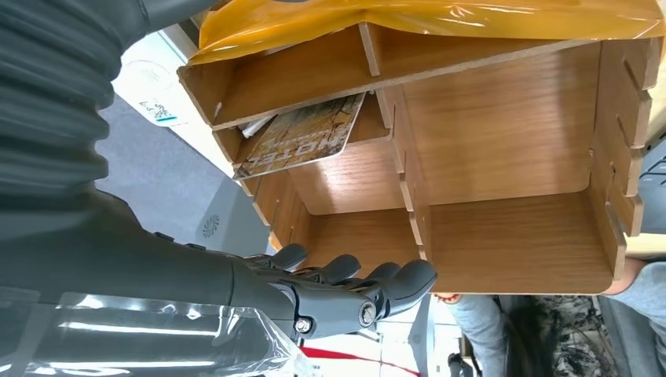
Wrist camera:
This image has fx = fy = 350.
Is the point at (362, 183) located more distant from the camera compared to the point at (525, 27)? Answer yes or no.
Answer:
Yes.
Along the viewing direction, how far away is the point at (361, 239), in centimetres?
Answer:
Around 24.4 cm.
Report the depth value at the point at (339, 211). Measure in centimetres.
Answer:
Around 26.4 cm.
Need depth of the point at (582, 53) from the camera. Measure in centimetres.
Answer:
Around 14.8 cm.
